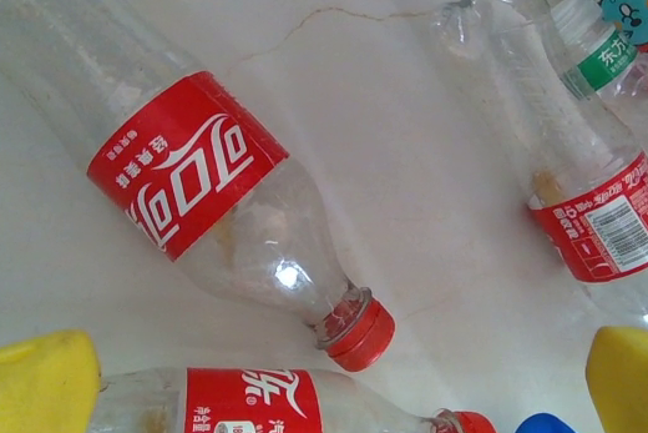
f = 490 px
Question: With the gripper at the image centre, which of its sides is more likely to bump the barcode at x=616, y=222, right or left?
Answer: right

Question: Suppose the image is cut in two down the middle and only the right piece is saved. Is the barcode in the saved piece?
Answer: yes

